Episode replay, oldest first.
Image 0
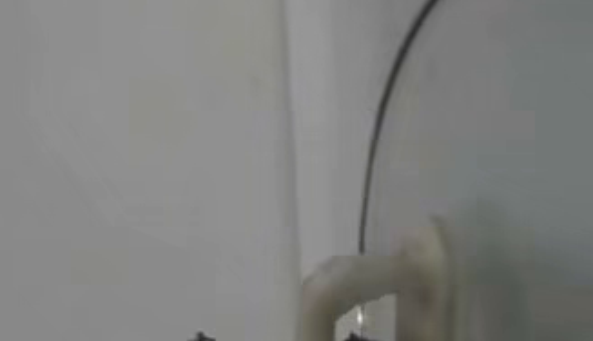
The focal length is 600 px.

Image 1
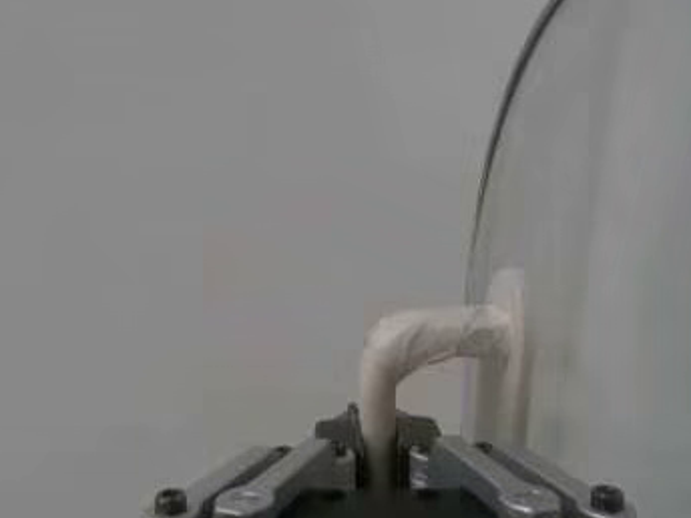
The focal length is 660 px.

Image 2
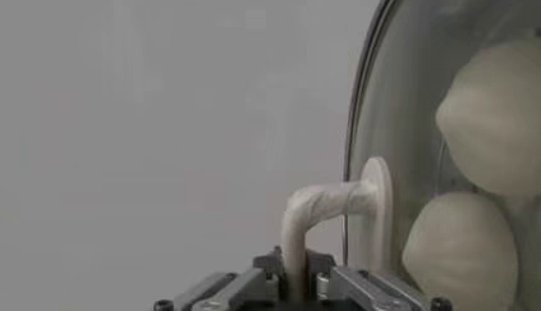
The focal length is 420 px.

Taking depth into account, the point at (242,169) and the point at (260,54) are 16.1 centimeters apart.
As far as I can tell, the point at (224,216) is 52.9 centimeters from the camera.
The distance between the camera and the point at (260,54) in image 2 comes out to 58.1 centimeters.
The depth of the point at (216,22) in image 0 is 52.6 centimeters.
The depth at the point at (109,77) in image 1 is 47.3 centimeters.
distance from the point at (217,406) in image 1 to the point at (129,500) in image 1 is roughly 9.8 centimeters
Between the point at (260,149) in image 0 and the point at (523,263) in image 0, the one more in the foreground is the point at (523,263) in image 0.
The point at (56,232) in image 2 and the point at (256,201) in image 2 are 24.1 centimeters apart.
